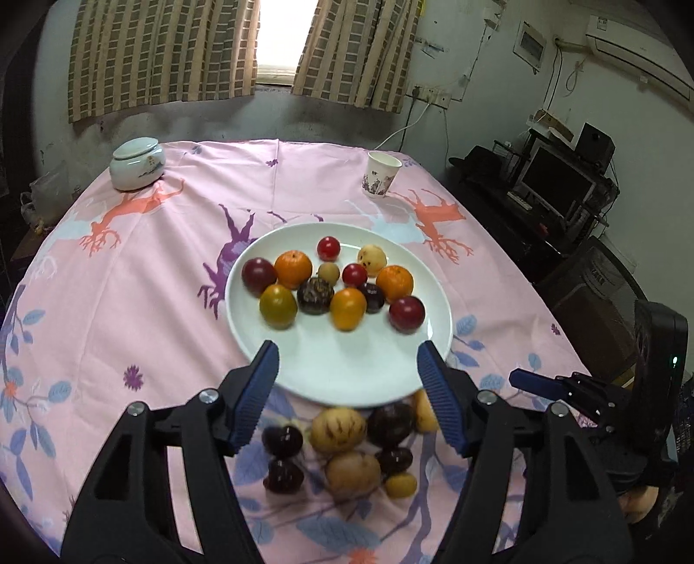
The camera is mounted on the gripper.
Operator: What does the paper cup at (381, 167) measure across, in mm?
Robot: Somewhere near 59 millimeters.
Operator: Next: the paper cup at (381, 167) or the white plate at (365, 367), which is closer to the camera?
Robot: I'd say the white plate.
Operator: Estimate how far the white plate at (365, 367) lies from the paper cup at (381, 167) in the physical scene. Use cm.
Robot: Roughly 37.8 centimeters.
